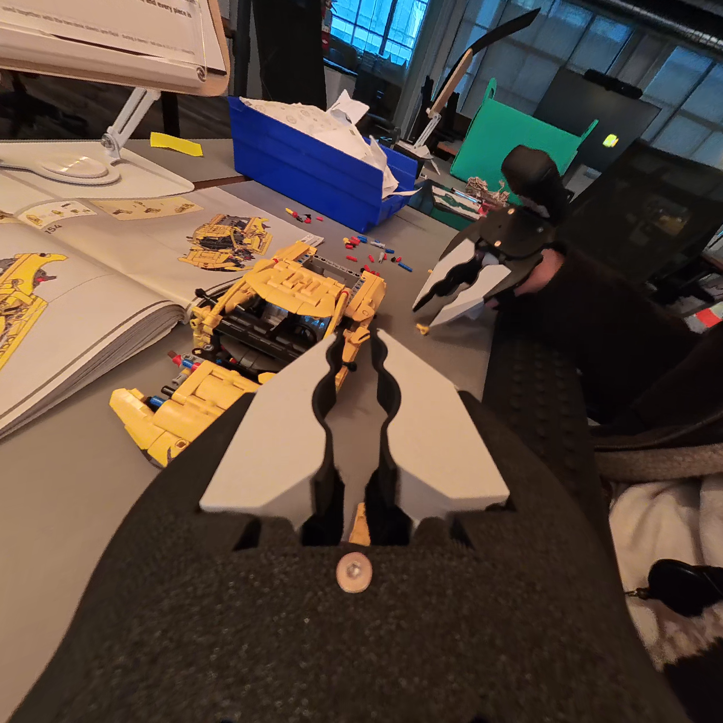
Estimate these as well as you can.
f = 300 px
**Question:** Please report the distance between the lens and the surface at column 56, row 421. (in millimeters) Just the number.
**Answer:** 179

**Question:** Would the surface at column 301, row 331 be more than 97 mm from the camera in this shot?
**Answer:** Yes.

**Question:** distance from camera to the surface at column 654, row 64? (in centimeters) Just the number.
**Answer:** 458

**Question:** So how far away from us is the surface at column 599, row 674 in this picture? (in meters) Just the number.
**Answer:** 0.04

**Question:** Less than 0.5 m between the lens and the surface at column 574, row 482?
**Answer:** Yes.

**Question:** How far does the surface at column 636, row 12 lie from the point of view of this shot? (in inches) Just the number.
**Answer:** 160

